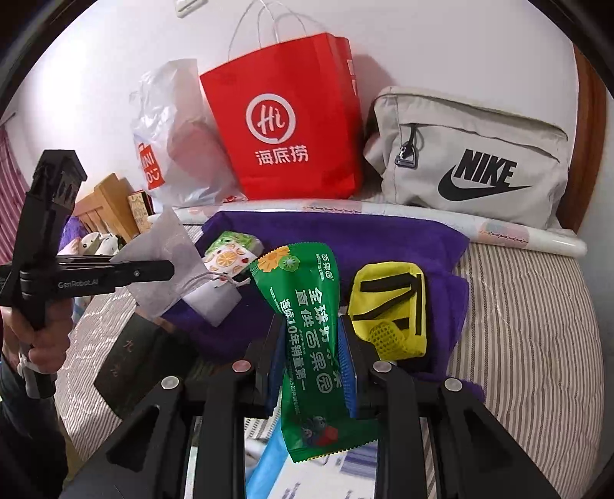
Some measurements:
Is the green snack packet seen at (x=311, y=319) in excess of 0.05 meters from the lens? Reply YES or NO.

YES

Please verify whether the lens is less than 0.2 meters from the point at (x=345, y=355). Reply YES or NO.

YES

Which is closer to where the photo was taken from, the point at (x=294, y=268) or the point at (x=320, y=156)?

The point at (x=294, y=268) is closer.

